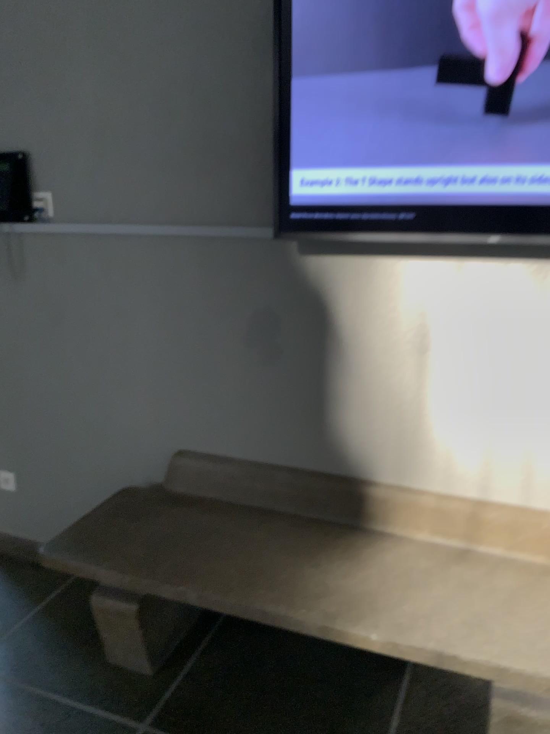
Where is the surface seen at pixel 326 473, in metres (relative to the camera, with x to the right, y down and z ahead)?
(0.17, 0.37, 2.10)

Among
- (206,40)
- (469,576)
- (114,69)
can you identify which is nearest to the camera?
(469,576)

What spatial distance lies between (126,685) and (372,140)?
183cm

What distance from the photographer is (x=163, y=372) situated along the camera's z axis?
226 centimetres

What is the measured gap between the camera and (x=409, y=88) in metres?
1.64

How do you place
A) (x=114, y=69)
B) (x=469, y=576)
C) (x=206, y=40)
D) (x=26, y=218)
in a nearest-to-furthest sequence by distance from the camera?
(x=469, y=576), (x=206, y=40), (x=114, y=69), (x=26, y=218)

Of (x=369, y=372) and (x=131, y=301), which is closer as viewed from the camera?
(x=369, y=372)

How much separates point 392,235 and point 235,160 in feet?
1.86

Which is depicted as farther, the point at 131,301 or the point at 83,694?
the point at 131,301

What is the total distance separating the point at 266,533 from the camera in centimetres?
202

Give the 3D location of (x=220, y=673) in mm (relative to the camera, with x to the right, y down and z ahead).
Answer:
(-181, 1008, 2023)

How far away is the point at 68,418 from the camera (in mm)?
2492

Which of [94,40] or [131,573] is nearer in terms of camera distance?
[131,573]

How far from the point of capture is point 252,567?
5.97 ft

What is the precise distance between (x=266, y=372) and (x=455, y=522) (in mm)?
772

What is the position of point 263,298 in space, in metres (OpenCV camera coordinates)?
(-0.04, -0.22, 2.04)

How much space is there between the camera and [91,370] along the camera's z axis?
2.38 meters

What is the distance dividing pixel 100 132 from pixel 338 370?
1.14m

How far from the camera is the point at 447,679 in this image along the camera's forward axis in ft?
6.53

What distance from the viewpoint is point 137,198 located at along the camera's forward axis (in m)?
2.12

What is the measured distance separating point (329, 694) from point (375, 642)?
0.53m

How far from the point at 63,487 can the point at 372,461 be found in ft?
4.42

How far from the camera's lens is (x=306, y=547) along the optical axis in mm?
1934
